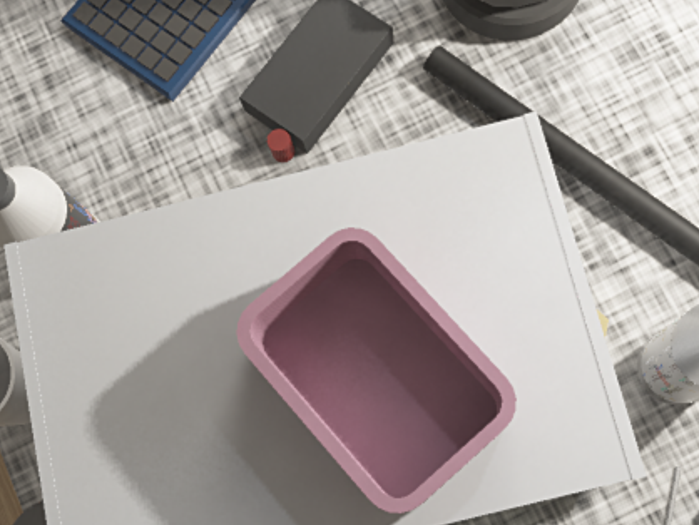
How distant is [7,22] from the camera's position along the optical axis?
2.852ft

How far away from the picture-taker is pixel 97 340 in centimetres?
55.4

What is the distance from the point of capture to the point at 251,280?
556mm

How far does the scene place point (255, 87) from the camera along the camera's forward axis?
799 millimetres

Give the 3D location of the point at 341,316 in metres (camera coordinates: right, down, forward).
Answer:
(-0.004, 0.032, 0.543)

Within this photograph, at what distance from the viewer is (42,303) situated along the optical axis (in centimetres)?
56.3

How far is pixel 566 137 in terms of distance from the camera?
0.771 meters

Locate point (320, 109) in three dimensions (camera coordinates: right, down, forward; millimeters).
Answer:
(-25, -128, 789)

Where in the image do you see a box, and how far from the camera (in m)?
[318, 69], 0.799 m

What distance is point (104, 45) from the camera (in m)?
0.839

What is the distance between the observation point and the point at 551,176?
55.6 centimetres
